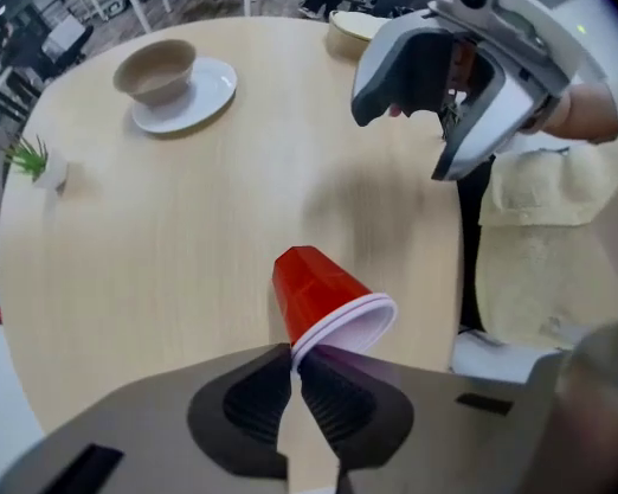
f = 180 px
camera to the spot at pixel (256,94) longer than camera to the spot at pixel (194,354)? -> Yep
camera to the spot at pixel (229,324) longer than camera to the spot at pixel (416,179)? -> Nope
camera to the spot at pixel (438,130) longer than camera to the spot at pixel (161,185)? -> Yep
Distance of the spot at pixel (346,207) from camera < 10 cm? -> Nope
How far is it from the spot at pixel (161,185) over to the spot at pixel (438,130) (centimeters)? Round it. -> About 47 cm apart.
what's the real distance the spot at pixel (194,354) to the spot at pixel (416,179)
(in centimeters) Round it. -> 38 cm or so.
